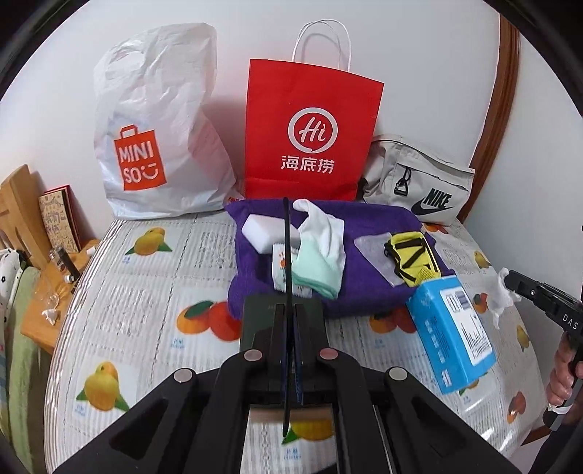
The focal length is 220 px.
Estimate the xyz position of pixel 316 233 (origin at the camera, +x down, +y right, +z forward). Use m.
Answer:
(-0.026, 0.038, 0.293)

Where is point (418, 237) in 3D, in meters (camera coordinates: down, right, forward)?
(-0.028, 0.230, 0.345)

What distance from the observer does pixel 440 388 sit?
0.668 ft

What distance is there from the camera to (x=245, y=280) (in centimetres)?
23.7

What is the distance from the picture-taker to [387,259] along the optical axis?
35.1 centimetres

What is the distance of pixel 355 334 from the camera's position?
26.1 cm

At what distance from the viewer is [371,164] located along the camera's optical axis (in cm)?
43.2

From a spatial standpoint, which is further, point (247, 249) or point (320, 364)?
point (247, 249)

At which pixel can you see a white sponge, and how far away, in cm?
[261,230], 28.4 cm

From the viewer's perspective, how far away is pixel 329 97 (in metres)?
0.294

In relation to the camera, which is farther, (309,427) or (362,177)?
(362,177)

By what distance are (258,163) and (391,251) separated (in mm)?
277

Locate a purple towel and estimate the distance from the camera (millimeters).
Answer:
(364, 230), 406 millimeters

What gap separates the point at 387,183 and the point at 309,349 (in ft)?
1.462

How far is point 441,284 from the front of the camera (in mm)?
256

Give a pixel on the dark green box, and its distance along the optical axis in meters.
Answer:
(255, 317), 0.196 meters

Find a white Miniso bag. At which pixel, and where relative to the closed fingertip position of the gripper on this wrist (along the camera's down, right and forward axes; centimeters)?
(157, 135), offset (-19.2, -17.4, 10.1)

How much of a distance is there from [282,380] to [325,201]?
366 millimetres

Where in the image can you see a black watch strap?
[287,255]

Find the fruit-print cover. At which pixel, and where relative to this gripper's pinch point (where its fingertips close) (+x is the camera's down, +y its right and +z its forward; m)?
[146, 292], offset (0.018, -0.191, 0.126)

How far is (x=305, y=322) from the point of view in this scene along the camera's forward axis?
0.100 meters

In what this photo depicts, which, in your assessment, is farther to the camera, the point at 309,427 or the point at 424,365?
the point at 424,365

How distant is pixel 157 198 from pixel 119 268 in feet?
0.412
